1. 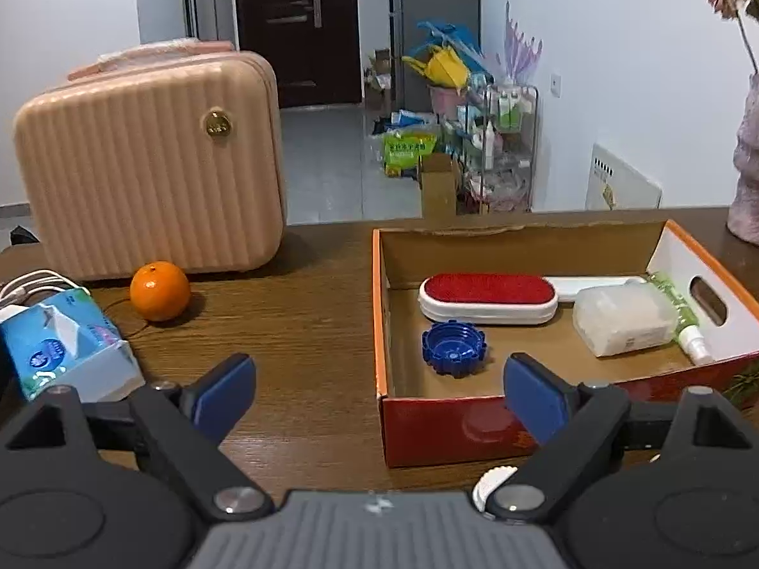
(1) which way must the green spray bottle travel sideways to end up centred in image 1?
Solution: left
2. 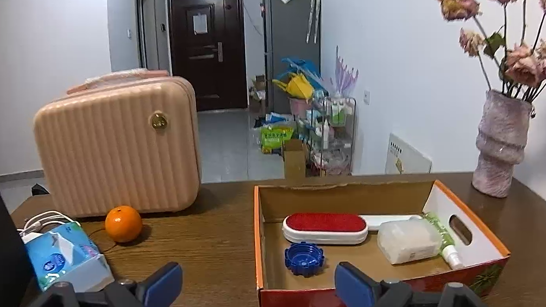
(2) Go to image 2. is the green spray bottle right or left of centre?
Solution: right
